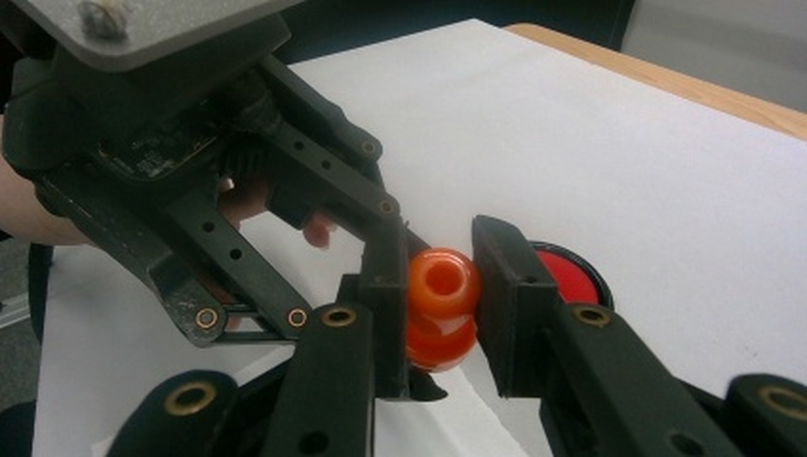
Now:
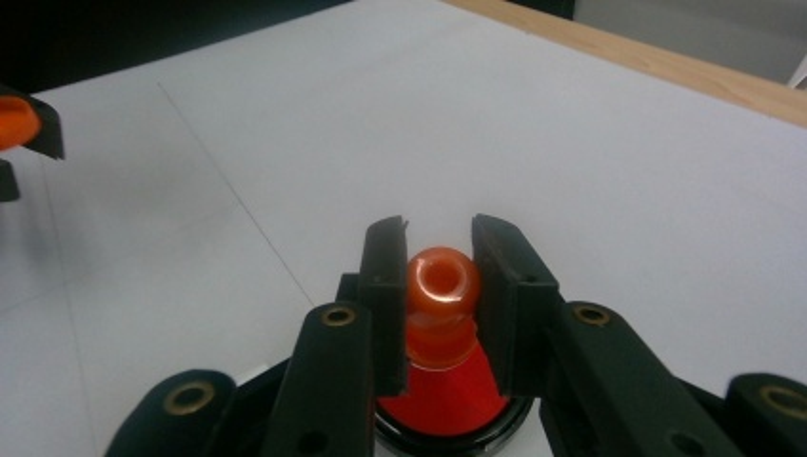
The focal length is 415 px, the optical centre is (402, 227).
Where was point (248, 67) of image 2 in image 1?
[353, 79]
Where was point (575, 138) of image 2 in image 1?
[637, 151]
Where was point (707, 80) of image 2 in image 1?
[755, 113]
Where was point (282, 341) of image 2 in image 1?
hidden
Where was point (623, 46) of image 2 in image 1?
[678, 80]
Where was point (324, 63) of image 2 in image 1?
[417, 79]
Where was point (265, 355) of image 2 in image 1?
hidden
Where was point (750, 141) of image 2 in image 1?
[792, 163]
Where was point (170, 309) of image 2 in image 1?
[322, 253]
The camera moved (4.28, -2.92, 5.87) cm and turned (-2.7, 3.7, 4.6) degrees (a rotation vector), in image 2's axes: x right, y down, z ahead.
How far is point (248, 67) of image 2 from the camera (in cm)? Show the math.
Match in image 1: (353, 79)
Lens distortion: small
Without the rotation = (353, 79) rotated by (2.7, -3.7, -4.6) degrees = (312, 60)
Shift in x = 312 - 248 = 64 px
Pixels from centre = 312 - 402 = -90 px
Depth = (focal length · move right - pixels from centre · move ahead) / shift = (415 · 4.28 - (-90) · 5.87) / 64 = (1776.2 - (-528.3)) / 64 = 2304.5 / 64 = 36.0 cm
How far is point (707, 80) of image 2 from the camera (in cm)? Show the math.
Match in image 1: (755, 113)
Lens distortion: small
Without the rotation = (755, 113) rotated by (2.7, -3.7, -4.6) degrees = (706, 72)
Shift in y = 72 - 80 = -8 px, too small to triangulate
Estimated depth ≈ 33.3 cm
